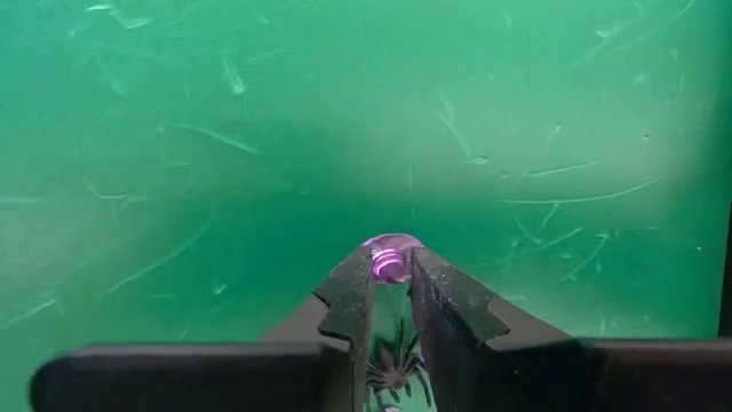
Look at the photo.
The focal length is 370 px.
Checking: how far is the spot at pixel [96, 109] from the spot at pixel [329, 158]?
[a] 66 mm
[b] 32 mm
a

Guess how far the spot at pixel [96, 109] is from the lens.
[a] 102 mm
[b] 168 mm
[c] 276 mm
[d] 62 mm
a

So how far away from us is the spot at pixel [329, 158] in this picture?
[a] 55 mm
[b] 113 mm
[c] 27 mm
b

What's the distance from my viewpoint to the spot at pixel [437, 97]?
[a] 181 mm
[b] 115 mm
b

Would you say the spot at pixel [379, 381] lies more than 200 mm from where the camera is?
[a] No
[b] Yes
a

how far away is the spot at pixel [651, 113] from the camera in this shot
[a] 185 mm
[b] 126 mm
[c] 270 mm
b

